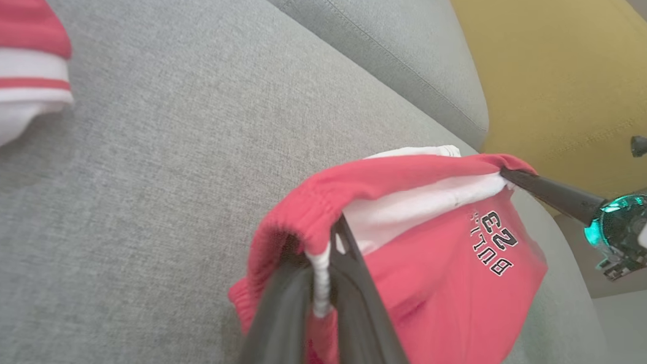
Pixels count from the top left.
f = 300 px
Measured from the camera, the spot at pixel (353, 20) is 19 in away.
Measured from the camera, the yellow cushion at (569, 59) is 26 in away.
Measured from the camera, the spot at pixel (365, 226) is 5 in away.
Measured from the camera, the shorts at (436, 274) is 7 in away.
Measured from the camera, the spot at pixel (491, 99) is 31 in away.
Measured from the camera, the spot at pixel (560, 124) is 25 in away.
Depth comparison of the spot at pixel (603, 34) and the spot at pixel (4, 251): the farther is the spot at pixel (603, 34).
